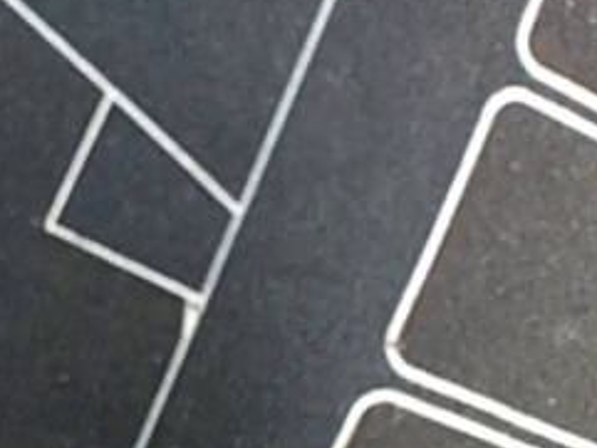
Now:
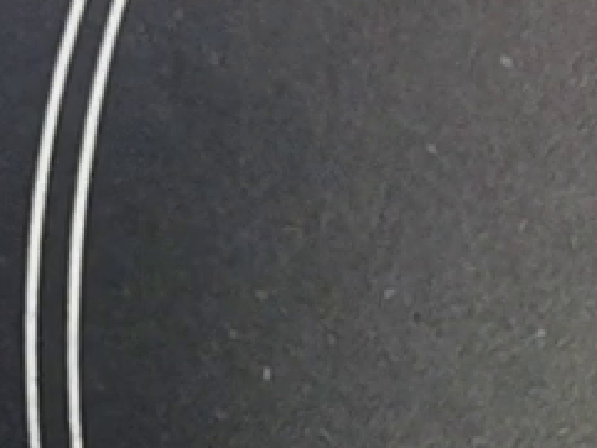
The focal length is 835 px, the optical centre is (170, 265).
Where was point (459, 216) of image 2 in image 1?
out of view
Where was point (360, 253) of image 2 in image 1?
out of view
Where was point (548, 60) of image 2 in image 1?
out of view
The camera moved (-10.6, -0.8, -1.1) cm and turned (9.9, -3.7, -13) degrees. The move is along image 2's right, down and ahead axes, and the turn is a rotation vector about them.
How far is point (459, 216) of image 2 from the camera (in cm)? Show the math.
Same point in image 1: out of view, so can't triangulate
Depth ≈ 10.8 cm
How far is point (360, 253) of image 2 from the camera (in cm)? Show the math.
Same point in image 1: out of view, so can't triangulate
Depth ≈ 11.0 cm
